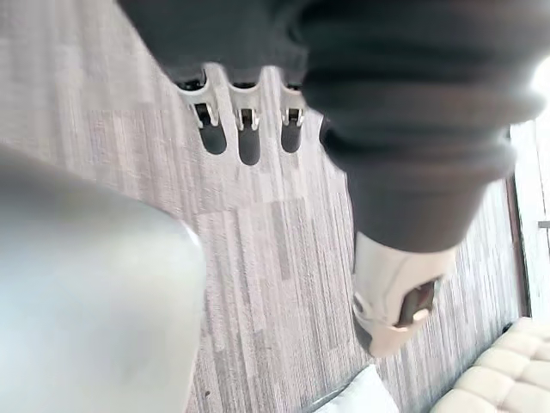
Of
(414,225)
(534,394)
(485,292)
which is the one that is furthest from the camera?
(485,292)

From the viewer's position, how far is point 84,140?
47.6 centimetres

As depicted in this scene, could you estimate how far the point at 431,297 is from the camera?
77 mm

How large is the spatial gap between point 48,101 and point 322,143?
0.591m

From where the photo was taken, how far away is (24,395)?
88mm

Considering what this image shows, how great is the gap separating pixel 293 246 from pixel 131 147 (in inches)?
17.65

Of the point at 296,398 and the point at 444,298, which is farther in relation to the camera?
the point at 444,298

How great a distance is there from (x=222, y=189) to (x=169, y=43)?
54.5 centimetres

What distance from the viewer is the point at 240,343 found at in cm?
61.6

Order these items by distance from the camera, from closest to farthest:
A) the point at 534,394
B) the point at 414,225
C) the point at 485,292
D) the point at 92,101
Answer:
the point at 414,225
the point at 92,101
the point at 534,394
the point at 485,292

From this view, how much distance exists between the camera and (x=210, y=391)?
22.33 inches

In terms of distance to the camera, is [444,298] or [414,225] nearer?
[414,225]

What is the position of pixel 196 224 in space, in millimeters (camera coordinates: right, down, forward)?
(-189, 25, 577)

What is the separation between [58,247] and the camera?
0.517ft

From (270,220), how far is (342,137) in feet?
2.065

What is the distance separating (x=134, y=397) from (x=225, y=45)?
156 mm

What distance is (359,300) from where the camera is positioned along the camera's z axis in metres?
0.086

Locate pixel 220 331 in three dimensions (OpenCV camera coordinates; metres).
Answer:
(-0.139, 0.267, 0.590)

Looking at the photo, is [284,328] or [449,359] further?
[449,359]

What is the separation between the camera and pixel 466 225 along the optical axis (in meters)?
0.060

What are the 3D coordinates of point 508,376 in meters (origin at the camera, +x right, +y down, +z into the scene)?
(1.026, 0.736, 1.163)

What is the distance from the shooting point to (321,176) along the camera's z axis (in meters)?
0.796
